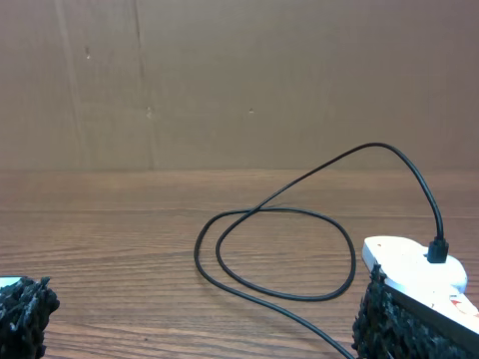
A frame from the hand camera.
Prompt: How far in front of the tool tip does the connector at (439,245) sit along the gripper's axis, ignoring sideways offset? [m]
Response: 0.159

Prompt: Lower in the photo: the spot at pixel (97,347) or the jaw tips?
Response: the spot at pixel (97,347)

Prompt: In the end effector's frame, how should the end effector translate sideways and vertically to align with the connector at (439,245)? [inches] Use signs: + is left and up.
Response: (-7.9, -3.9)

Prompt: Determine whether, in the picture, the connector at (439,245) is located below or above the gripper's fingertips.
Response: above

